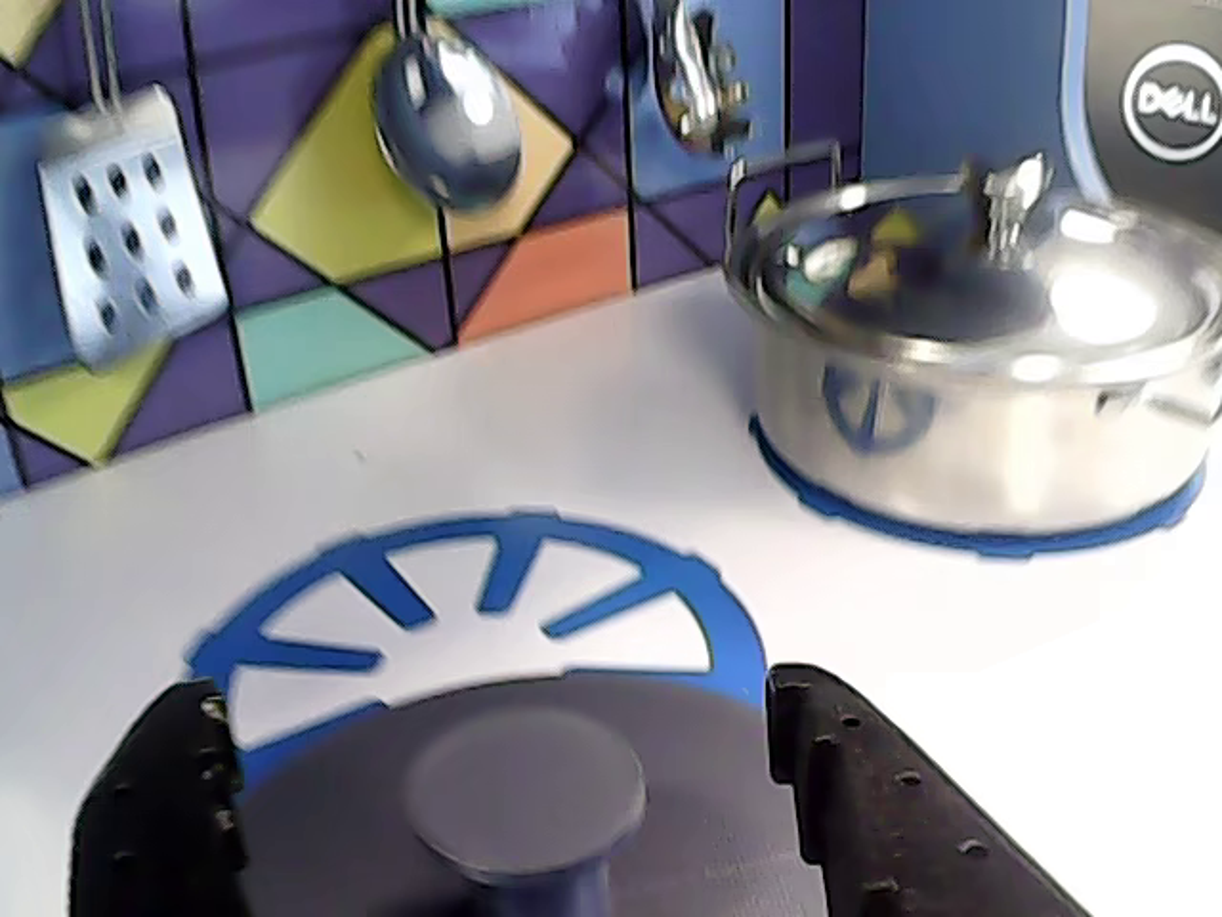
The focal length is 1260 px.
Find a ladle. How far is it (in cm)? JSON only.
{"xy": [449, 125], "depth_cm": 27.1}
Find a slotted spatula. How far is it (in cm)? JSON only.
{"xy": [115, 218], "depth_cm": 25.3}
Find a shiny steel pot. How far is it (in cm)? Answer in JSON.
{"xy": [984, 365], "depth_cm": 21.8}
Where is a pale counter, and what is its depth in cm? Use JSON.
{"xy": [573, 419], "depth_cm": 29.1}
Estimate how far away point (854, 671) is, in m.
0.20
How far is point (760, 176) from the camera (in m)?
0.36
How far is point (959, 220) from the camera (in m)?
0.27
